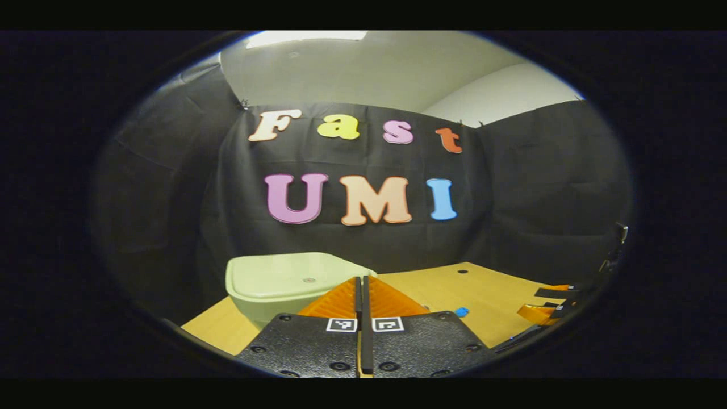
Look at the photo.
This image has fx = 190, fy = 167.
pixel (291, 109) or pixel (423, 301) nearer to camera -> Pixel (423, 301) is nearer the lens.
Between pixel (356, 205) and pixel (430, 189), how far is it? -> Close to 43.1 cm.
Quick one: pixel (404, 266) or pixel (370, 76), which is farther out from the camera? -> It's pixel (370, 76).
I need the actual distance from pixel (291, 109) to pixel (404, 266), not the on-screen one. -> Roughly 126.1 cm.
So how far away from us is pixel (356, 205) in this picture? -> 86.4 cm, roughly.
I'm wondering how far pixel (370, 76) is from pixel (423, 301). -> 247.2 cm
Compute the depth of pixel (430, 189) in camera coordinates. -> Roughly 94.6 cm.
